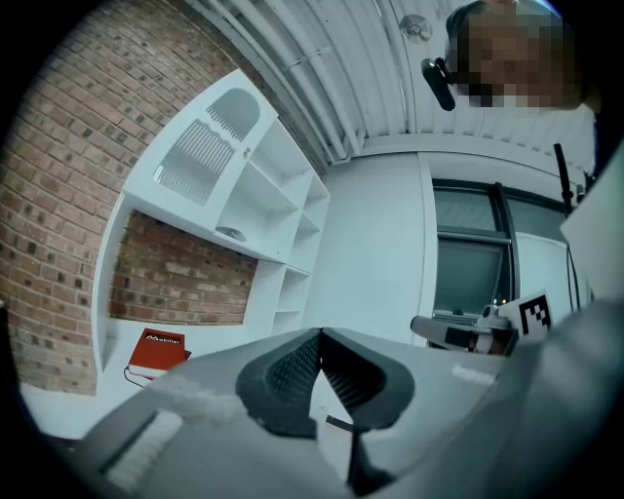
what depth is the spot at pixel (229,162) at I'd estimate 0.419 m.
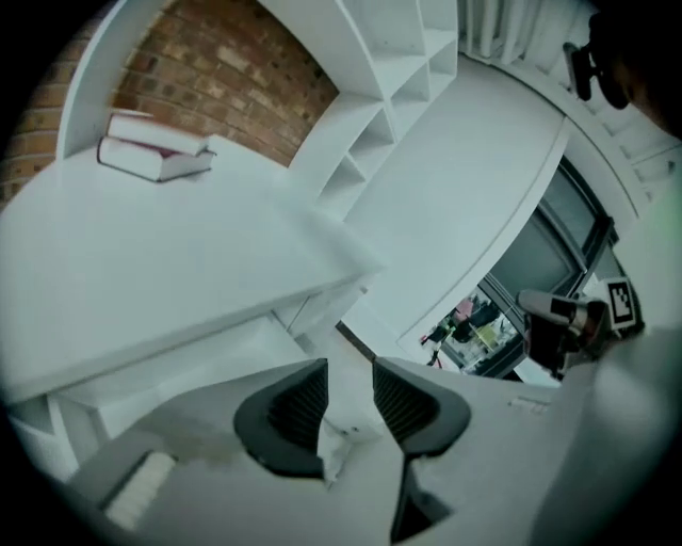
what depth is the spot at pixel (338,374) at I'd estimate 0.890 m.
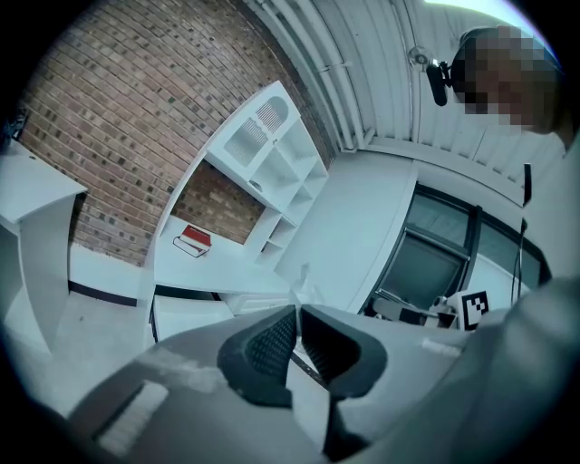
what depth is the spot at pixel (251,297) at I'd estimate 0.678 m.
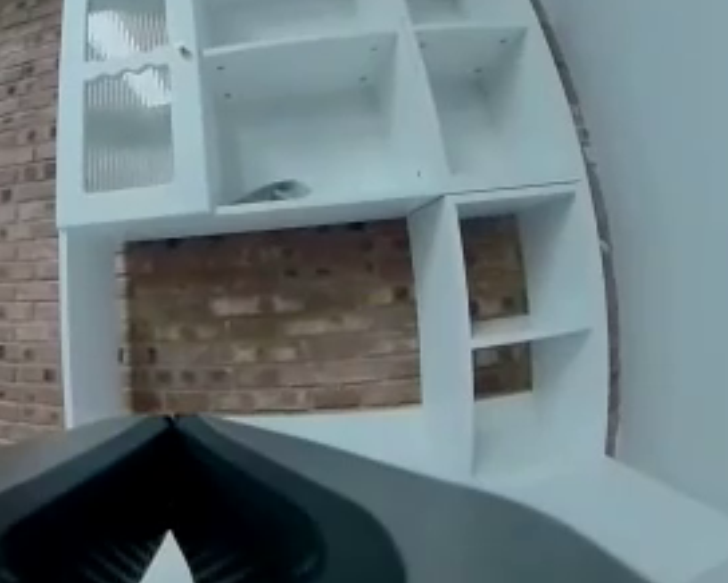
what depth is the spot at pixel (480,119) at I'd estimate 0.975 m.
